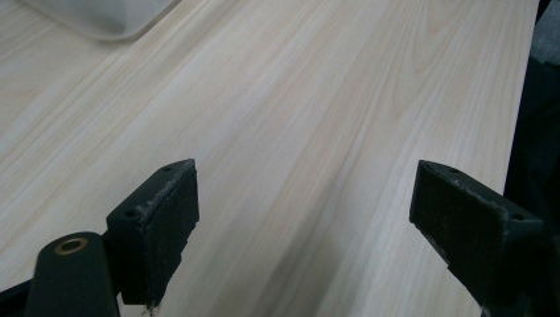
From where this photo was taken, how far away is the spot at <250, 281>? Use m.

0.121 m.

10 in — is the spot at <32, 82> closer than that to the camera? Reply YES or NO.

YES.

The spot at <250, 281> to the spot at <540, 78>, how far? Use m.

0.347 m.

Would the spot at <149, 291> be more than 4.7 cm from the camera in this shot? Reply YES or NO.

YES.

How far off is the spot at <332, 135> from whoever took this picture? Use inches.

6.1 in.

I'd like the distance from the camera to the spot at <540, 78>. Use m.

0.285 m.

